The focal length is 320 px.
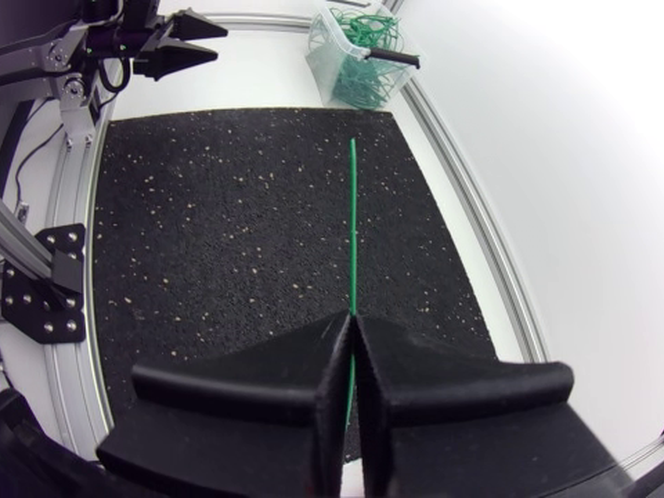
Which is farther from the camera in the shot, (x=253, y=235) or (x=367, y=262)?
(x=367, y=262)

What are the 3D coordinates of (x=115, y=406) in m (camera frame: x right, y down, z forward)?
(-0.272, 0.197, 0.286)

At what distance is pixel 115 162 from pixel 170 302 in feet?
0.83

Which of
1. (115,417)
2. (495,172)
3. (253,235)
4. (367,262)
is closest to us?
(115,417)

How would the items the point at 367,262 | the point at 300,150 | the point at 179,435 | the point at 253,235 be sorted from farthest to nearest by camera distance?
the point at 300,150, the point at 367,262, the point at 253,235, the point at 179,435

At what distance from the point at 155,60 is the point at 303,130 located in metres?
0.31

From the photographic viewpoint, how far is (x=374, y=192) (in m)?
0.54

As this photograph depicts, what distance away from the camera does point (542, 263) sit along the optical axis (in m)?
0.50

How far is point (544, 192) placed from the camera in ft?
1.56

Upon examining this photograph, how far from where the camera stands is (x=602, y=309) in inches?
15.13

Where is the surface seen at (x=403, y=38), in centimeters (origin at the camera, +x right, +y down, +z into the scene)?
(14.6, -45.3, 55.4)

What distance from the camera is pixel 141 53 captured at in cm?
26.4

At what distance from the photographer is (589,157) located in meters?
0.37

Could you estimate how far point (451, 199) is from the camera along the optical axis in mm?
611

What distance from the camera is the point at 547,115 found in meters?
0.43

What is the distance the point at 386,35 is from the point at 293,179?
397mm

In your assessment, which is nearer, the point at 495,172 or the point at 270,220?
the point at 270,220

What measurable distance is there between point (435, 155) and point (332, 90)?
26.9 cm

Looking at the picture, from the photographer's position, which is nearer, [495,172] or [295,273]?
[295,273]

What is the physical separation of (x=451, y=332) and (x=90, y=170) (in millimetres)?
623

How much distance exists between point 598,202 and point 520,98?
9.80 inches

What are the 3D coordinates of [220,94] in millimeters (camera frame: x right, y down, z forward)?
(-225, -299, 539)

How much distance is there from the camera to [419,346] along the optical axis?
2.50 inches
